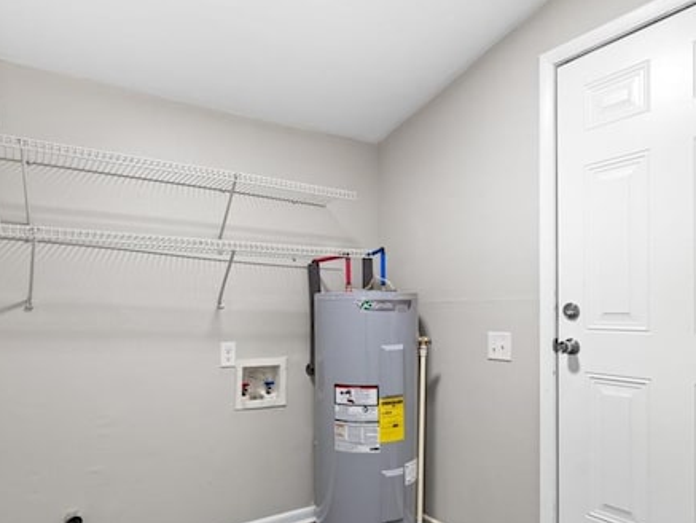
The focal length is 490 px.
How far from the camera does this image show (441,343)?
2.39 m

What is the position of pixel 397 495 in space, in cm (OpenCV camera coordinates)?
(21, 102, 211)

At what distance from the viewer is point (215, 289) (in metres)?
2.25

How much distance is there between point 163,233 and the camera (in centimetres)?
214

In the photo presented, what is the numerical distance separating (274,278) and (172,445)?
90cm

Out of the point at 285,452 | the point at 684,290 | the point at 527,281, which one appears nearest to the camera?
the point at 684,290

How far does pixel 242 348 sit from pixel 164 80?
1239mm

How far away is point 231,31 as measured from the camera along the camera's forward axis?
1913mm

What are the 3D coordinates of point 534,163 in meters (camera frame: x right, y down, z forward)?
(0.75, -0.39, 2.02)

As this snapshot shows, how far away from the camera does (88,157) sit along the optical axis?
5.58 feet

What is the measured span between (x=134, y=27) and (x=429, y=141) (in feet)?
4.65

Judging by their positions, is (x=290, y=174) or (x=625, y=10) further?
(x=290, y=174)

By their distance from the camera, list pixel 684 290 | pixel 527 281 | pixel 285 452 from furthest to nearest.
pixel 285 452 > pixel 527 281 > pixel 684 290

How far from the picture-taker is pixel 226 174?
6.57 feet

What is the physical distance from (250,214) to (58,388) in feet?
3.68

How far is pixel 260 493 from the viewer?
2.31 metres

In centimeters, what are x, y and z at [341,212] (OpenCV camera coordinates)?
(-4, -26, 270)

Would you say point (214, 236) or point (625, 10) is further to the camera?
point (214, 236)

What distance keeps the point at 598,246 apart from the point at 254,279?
58.3 inches

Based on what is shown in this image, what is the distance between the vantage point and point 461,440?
2.26m

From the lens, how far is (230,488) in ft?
7.30

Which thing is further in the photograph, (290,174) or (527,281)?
(290,174)

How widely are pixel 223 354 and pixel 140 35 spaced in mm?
1364
